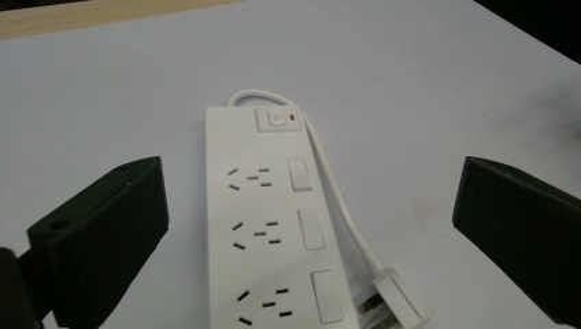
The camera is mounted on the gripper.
the white plug near x=399, y=306 depth (from camera): 18 cm
point x=402, y=36 depth beyond point x=282, y=82: 9 cm
point x=456, y=80 distance to camera: 37 cm
point x=562, y=62 depth value: 44 cm
range to point x=188, y=15: 38 cm
point x=161, y=51 distance from lens: 33 cm
lens-to-point x=450, y=162 distance: 29 cm
